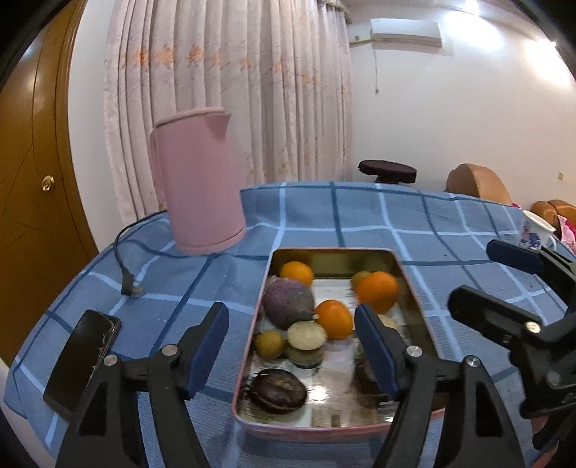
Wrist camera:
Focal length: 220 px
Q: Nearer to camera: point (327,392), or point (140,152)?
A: point (327,392)
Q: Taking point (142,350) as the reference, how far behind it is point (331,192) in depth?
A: 26.1 cm
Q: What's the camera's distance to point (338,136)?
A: 203.8 cm
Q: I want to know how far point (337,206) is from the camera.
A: 42.4 cm
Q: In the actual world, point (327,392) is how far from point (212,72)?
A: 124.7 cm
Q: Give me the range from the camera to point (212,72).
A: 78.8 cm
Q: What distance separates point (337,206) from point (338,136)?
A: 197.5 cm
